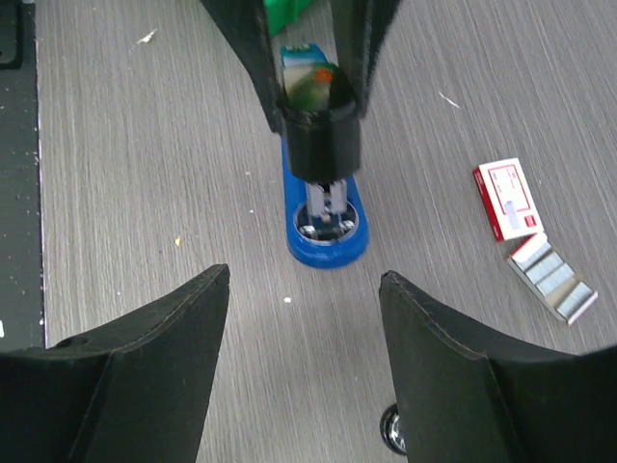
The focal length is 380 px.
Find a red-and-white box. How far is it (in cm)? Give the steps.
Pixel: (499, 180)
Endpoints: (493, 162), (520, 236)
Apparent size = √((520 - 493)² + (236 - 162)²) = 79 px
Real size ≈ 6.9 cm
Depth = focal length · real size / apparent size = 380 · 6.9 / 79 = 33.2 cm
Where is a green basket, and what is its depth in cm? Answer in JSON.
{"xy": [285, 14], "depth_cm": 33.9}
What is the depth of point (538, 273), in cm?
31.6
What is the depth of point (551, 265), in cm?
31.9
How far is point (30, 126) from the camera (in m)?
0.325
